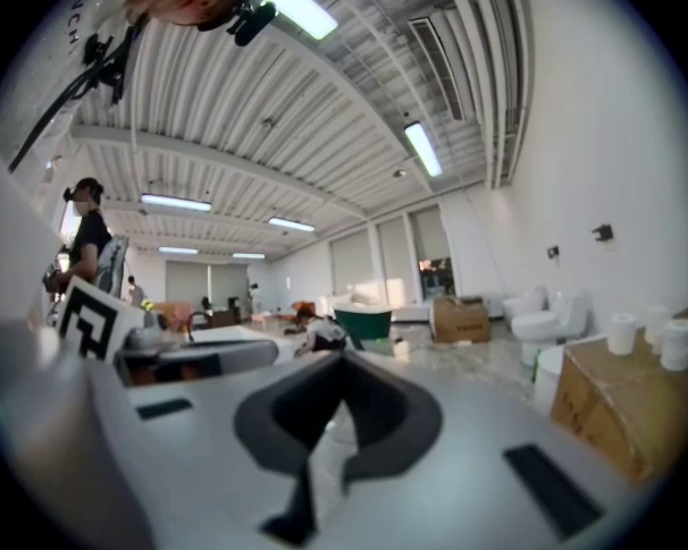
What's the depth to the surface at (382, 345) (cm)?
~262.6cm

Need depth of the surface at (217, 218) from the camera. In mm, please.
~3199mm

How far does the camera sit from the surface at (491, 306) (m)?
~2.638m

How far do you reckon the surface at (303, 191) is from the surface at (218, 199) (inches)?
~69.7in

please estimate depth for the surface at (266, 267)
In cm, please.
~661.1cm

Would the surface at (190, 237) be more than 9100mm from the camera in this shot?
no

